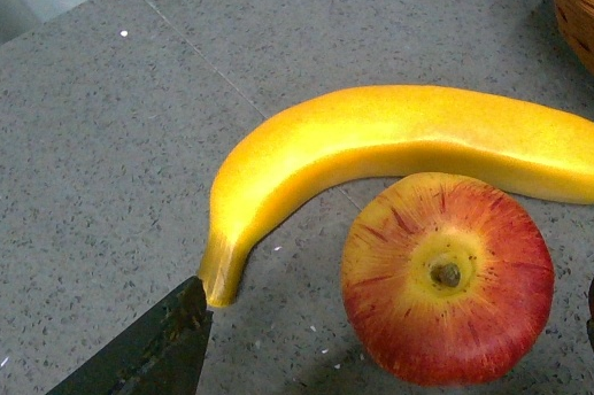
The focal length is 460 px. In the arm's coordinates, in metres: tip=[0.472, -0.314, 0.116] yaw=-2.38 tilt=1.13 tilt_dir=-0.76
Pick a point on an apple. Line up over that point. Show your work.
Apple: pixel (448, 278)
Going straight down, the gripper lands at: (386, 327)
Offset right in the image ≈ 0.018 m
Offset up in the image ≈ 0.012 m
Image right, in the arm's axes = (cos(yaw), sin(yaw)) = (cos(-2.38), sin(-2.38)) = (-0.724, -0.690)
Image up, in the arm's axes = (-sin(yaw), cos(yaw)) = (0.690, -0.724)
Move = offset right * image right + offset up * image up = 0.018 * (-0.724, -0.690) + 0.012 * (0.690, -0.724) = (-0.005, -0.021) m
New position = tip + move = (0.472, -0.314) + (-0.005, -0.021) = (0.467, -0.335) m
Distance to move = sqrt((-0.005)^2 + (-0.021)^2) = 0.022 m
Lined up before moving (within 0.02 m)? 0.022 >= 0.02, so no
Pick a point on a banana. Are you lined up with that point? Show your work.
Banana: pixel (427, 138)
Going straight down, the gripper lands at: (386, 327)
Offset right in the image ≈ 0.021 m
Offset up in the image ≈ 0.081 m
Image right, in the arm's axes = (cos(yaw), sin(yaw)) = (cos(-2.38), sin(-2.38)) = (-0.724, -0.690)
Image up, in the arm's axes = (-sin(yaw), cos(yaw)) = (0.690, -0.724)
Move = offset right * image right + offset up * image up = 0.021 * (-0.724, -0.690) + 0.081 * (0.690, -0.724) = (0.041, -0.073) m
New position = tip + move = (0.472, -0.314) + (0.041, -0.073) = (0.513, -0.387) m
Distance to move = sqrt(0.041^2 + (-0.073)^2) = 0.084 m
Lined up (within 0.02 m)? 0.084 >= 0.02, so no
